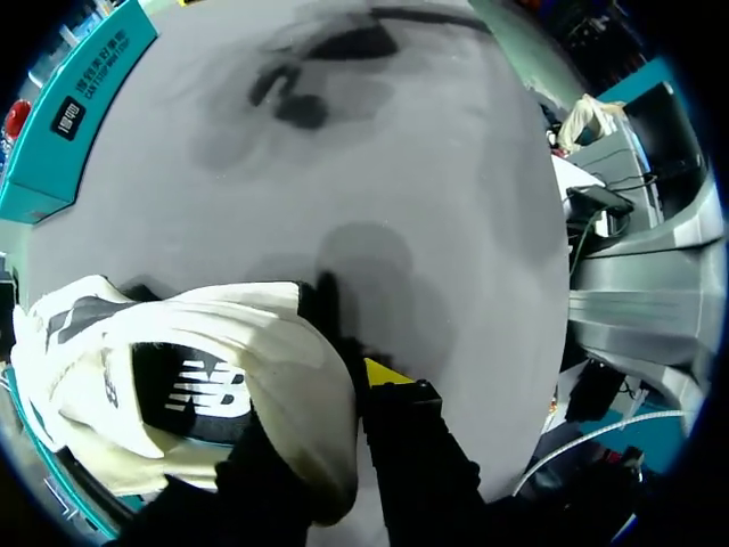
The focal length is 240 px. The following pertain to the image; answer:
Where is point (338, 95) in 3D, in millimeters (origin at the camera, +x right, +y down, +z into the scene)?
(-16, -161, 175)

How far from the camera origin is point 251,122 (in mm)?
168

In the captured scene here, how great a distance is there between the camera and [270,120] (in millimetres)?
169

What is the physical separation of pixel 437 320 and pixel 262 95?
0.836 ft

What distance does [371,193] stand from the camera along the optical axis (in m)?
0.176

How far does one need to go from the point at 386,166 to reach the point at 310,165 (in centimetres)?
6.0

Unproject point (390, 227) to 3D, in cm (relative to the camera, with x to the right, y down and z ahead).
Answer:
(2.5, -3.4, 17.7)

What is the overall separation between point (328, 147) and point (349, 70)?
0.335 ft

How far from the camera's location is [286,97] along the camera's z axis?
0.171 m

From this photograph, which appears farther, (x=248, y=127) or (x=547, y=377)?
(x=547, y=377)

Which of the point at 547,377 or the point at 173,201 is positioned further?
the point at 547,377

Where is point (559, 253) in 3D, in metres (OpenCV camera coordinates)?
(0.223, -0.021, 0.194)

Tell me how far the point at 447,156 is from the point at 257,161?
15.9 cm

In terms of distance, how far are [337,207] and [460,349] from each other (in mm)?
150

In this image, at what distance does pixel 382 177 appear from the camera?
177mm

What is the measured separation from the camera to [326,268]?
0.563ft

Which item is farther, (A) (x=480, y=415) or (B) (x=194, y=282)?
(A) (x=480, y=415)

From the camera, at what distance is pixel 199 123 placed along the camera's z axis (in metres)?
0.162

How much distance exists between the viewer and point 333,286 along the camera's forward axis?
6.77 inches

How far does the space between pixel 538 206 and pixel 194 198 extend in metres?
0.327

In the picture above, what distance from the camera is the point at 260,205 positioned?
0.168 m
